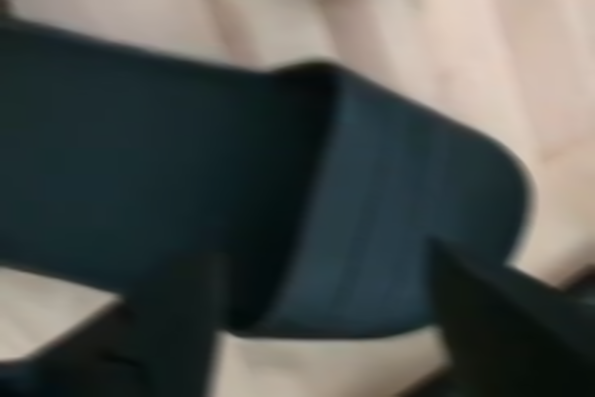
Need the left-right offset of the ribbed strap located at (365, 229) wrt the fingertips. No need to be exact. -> About 20mm right, I think.
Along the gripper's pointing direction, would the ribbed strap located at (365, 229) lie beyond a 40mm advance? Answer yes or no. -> Yes
